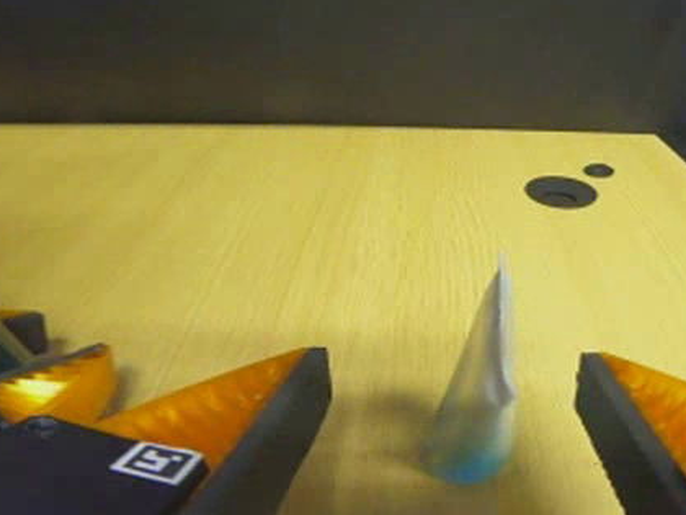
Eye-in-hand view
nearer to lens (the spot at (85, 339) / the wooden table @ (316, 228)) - the spot at (85, 339)
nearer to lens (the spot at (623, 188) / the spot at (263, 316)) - the spot at (263, 316)
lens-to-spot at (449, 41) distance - 38.8cm
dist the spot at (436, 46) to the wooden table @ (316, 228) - 22.0cm
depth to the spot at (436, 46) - 39.4cm
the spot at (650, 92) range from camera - 39.9cm
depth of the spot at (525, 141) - 44.5cm
